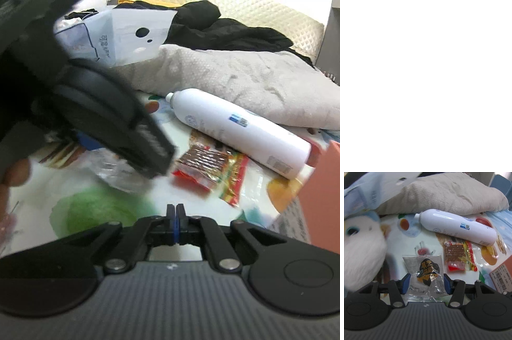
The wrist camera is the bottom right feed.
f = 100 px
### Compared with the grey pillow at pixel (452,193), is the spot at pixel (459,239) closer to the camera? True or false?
True.

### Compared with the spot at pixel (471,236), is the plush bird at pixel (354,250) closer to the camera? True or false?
True.

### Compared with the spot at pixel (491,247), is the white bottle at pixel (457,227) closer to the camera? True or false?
True.

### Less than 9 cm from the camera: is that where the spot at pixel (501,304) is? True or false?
True.

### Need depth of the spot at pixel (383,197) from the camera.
Approx. 13.1 cm.

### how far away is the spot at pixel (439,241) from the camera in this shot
Approx. 24.4 cm.

